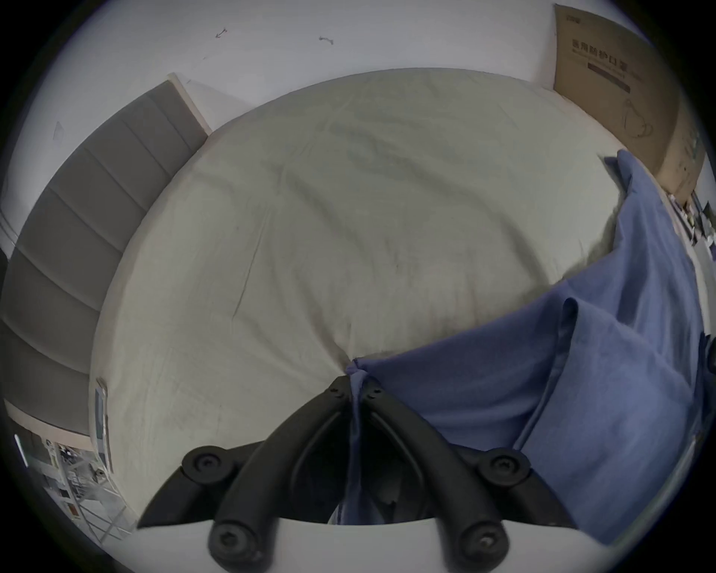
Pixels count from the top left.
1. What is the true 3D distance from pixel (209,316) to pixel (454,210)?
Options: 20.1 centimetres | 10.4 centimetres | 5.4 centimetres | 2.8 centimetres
20.1 centimetres
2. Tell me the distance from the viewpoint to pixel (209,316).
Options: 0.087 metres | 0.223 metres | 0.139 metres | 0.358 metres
0.139 metres
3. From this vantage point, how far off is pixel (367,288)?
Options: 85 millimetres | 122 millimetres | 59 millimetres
122 millimetres
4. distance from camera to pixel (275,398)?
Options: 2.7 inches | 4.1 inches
4.1 inches
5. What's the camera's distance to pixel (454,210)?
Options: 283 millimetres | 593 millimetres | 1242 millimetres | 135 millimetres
135 millimetres
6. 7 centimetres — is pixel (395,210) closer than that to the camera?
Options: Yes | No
No
